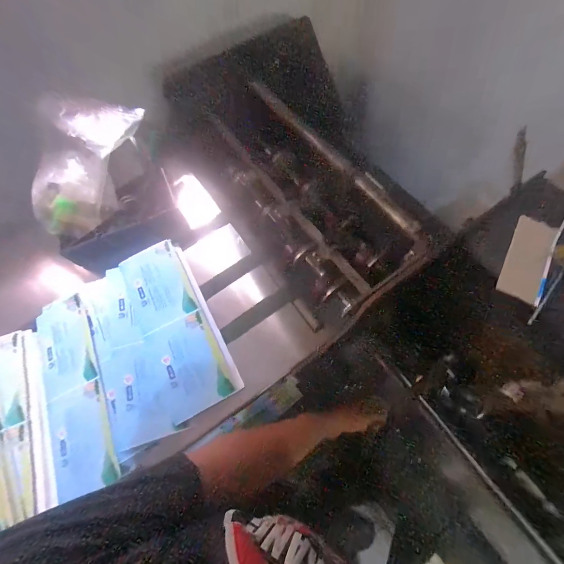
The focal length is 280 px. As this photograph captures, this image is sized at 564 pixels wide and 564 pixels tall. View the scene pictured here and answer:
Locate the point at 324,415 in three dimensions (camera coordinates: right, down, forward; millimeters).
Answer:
(75, 234, 490)

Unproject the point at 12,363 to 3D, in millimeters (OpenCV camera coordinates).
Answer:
(-458, 139, 477)

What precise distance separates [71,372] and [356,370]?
0.492 m

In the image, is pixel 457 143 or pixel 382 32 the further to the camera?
pixel 382 32

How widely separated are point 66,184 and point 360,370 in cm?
61.7

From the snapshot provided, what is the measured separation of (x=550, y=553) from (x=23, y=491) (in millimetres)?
784

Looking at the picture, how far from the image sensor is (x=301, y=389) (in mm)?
476

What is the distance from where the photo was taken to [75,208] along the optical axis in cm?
50.2

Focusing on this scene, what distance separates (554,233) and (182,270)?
1.756 ft

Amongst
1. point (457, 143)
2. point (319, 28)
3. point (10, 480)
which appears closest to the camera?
point (10, 480)

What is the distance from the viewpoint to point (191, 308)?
496 millimetres

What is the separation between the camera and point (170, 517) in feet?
0.918

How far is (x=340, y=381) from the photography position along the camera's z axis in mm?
508

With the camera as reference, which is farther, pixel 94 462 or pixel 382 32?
pixel 382 32

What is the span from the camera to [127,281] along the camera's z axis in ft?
1.684

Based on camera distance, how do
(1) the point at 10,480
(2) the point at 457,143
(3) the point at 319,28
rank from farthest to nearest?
(3) the point at 319,28 > (2) the point at 457,143 > (1) the point at 10,480

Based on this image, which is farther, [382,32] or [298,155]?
[382,32]

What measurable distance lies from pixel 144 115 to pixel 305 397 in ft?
2.009

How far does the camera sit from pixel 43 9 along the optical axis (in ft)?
1.289

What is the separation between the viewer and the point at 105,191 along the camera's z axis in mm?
518

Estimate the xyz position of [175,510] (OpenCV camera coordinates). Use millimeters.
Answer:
(-109, 233, 285)

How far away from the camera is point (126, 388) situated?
45.0 cm

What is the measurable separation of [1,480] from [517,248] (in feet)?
2.542
